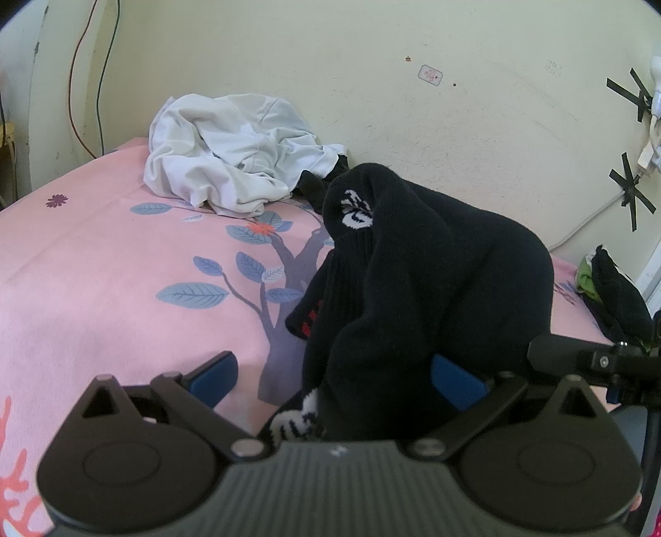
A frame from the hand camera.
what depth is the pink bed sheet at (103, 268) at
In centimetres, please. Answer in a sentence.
It's roughly 16.6 centimeters from the lens.
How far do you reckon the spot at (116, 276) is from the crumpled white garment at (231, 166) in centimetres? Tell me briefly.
Just about 15.0 centimeters.
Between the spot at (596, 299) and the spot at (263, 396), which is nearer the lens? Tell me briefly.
the spot at (263, 396)
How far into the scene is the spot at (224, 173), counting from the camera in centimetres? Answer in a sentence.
I'd estimate 24.0 centimeters.
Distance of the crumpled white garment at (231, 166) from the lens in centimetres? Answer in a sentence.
Its depth is about 26.2 centimeters.
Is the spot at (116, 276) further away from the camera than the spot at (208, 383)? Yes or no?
yes
